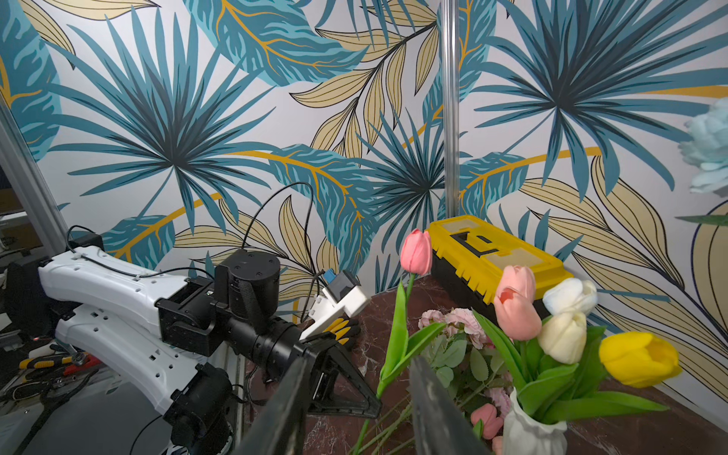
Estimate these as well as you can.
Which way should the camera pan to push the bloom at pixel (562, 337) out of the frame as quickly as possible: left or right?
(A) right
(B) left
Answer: B
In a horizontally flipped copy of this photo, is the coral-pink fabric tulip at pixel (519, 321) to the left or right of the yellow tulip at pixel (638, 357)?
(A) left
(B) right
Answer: B
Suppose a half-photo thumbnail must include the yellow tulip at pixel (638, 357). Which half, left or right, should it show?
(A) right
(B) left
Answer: A
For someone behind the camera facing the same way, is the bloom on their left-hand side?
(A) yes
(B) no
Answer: B
